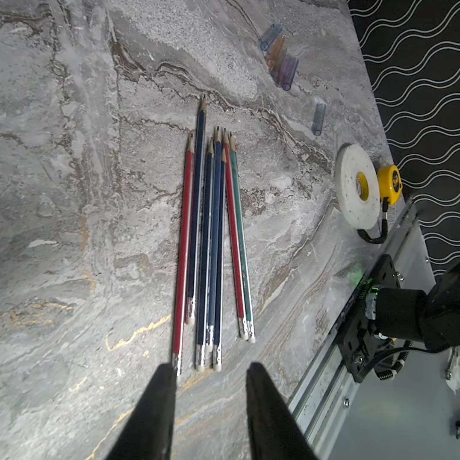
Query: From the tips of the fingers, how far is it to the white tape roll at pixel (x=358, y=190) (inches)? Leave out the unit.
Result: 16.4
